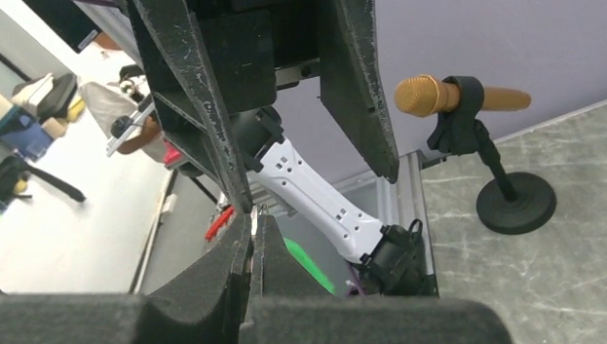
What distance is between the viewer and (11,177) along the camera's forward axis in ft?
7.491

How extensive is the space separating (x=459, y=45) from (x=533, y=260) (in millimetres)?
346

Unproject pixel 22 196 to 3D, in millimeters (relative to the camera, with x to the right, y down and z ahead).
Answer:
(-1608, 140, 2293)

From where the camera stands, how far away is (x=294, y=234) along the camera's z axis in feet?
3.008

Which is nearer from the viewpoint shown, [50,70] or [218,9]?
[218,9]

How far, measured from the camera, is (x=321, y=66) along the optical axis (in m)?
0.201

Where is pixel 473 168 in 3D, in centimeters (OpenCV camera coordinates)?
(29.8, -0.7, 77.0)

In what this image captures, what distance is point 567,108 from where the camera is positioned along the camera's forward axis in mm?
756

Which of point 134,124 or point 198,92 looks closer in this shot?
point 198,92

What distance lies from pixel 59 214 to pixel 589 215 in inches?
103.31

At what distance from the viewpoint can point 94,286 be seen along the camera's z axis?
246.6 cm

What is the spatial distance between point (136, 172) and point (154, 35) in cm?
314.7

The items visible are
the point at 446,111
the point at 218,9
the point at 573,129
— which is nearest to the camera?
the point at 218,9

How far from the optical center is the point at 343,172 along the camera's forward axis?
36.65 inches

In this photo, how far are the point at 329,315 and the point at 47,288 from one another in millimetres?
2690

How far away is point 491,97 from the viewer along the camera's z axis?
0.565 metres

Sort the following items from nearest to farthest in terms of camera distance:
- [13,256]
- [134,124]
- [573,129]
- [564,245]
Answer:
[564,245] < [573,129] < [134,124] < [13,256]

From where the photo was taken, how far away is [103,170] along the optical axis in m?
2.816

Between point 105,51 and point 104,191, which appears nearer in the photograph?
point 105,51

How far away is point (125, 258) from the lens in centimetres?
271.3

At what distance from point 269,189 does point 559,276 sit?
396mm

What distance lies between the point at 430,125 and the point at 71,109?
271.3cm

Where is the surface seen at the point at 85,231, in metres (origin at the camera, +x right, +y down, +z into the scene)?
(-1.362, 0.371, 2.534)
